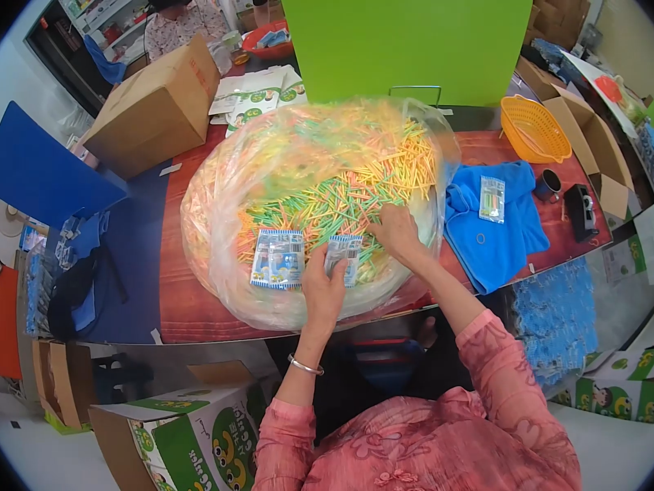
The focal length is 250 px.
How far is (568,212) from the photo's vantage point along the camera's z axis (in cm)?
44.5

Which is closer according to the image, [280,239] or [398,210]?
[398,210]

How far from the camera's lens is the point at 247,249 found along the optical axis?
478 mm

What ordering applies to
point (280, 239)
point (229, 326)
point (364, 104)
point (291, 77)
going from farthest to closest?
point (291, 77) > point (364, 104) > point (229, 326) > point (280, 239)

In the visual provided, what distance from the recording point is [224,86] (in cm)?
67.5

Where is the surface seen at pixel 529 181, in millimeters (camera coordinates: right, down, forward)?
(491, -157, 454)

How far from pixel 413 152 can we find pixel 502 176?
23.4 centimetres

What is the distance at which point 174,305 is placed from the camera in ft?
1.73

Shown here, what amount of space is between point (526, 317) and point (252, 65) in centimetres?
119.7

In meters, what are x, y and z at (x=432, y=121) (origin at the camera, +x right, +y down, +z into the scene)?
(0.241, -0.286, 0.498)

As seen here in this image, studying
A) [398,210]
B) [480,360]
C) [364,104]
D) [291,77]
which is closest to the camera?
[480,360]

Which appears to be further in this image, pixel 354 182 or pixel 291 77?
pixel 291 77

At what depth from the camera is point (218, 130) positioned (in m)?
0.68

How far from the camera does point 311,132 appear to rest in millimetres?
506

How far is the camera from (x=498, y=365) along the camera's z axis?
259mm

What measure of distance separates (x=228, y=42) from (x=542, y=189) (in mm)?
1131

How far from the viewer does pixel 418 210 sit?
0.48 meters

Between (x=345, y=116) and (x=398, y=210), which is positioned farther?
(x=345, y=116)

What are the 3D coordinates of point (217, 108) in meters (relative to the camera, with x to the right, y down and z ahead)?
(-0.347, -0.431, 0.659)

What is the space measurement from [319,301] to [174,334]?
16.32 inches

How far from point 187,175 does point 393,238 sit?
0.60 m

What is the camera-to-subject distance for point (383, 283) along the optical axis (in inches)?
16.64

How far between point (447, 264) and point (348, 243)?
224 mm
